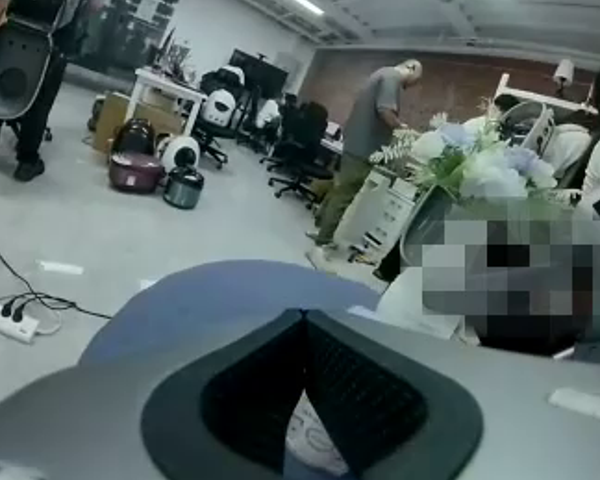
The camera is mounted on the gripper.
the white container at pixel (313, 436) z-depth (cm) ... 17.8
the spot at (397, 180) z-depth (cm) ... 278.9
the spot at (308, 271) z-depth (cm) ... 46.0
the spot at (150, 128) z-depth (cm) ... 190.0
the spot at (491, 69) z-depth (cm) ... 240.4
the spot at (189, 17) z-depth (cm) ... 336.0
